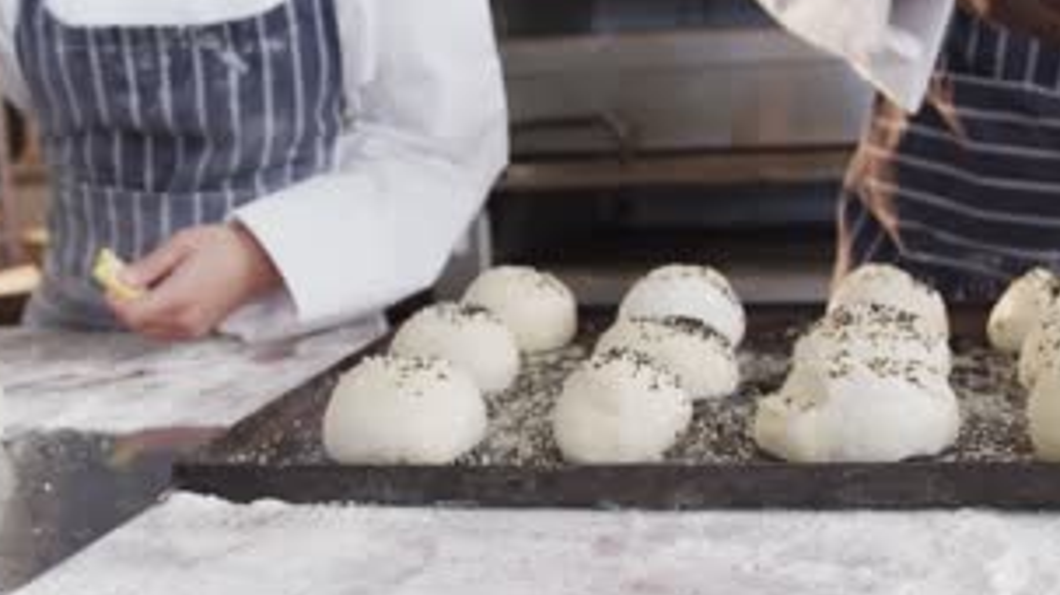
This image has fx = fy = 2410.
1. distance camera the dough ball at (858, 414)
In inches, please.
42.0 in.
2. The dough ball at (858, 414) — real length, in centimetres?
9.0 cm.
